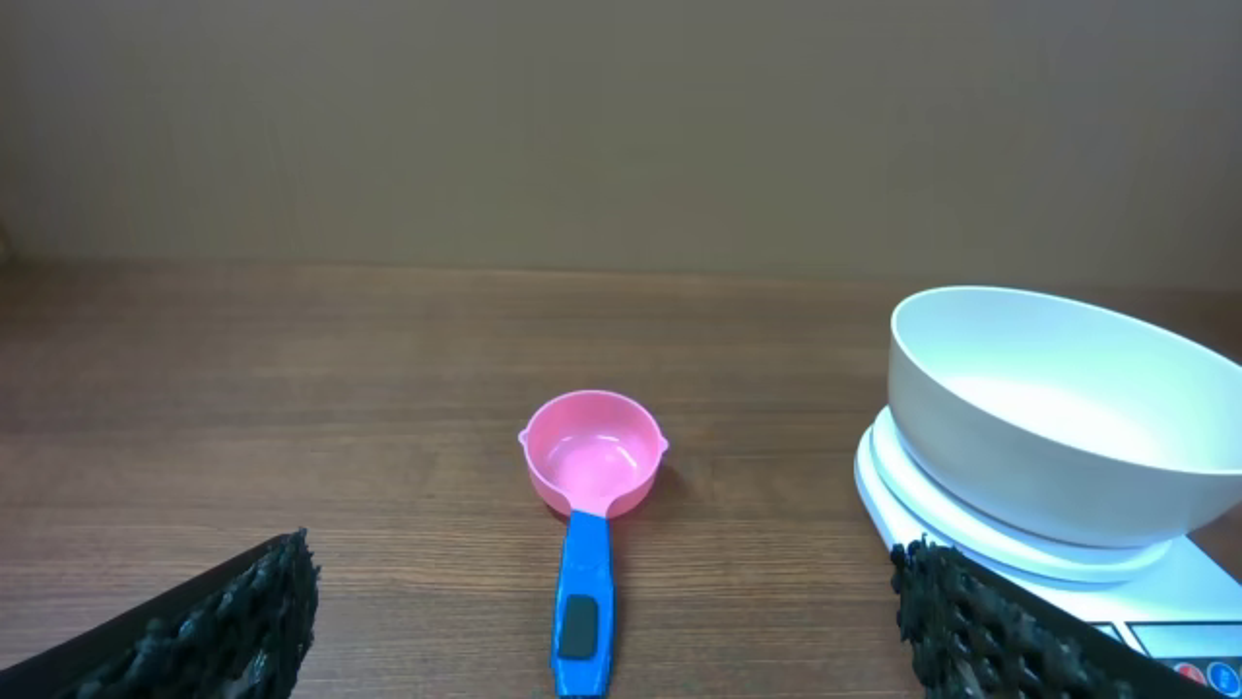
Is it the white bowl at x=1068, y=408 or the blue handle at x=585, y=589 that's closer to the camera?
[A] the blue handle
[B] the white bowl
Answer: A
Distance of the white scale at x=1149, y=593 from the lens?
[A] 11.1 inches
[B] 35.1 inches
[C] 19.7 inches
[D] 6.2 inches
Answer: A
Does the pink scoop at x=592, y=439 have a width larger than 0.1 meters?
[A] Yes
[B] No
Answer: B
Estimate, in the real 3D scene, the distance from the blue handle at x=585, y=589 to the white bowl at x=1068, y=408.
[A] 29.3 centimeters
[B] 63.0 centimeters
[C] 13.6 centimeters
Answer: A
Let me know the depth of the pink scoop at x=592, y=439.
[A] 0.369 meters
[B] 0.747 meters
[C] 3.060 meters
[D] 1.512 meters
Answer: A
